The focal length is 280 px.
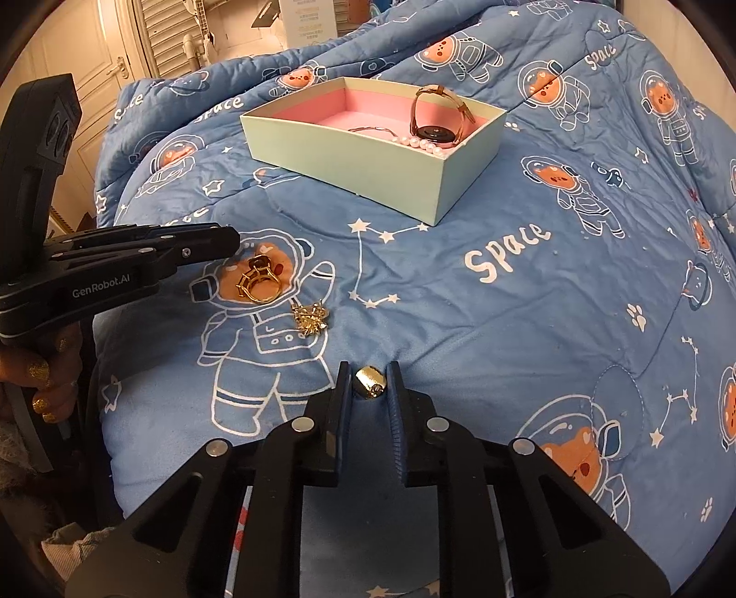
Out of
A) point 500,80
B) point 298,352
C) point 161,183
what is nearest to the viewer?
point 298,352

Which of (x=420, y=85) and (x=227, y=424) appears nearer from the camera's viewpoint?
(x=227, y=424)

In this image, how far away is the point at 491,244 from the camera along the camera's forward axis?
159 mm

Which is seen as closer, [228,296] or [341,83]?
[228,296]

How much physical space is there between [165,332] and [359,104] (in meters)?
0.316

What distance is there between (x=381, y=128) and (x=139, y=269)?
0.265m

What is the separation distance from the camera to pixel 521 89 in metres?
0.245

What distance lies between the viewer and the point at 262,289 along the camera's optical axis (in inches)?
5.84

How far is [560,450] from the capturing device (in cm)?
9.3

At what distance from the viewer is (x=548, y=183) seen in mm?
198

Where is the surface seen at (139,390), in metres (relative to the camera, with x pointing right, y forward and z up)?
(-0.120, 0.107, -0.049)

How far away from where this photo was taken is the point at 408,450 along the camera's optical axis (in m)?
0.066

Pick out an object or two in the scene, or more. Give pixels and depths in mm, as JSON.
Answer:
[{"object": "small gold square charm", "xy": [370, 382], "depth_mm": 113}]

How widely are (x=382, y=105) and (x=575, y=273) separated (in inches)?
10.54

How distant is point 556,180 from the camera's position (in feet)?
0.662

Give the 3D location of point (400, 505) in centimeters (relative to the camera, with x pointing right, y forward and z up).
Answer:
(1.3, 8.6, -7.9)

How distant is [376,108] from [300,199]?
18.4cm

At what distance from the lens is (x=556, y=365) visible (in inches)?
4.52
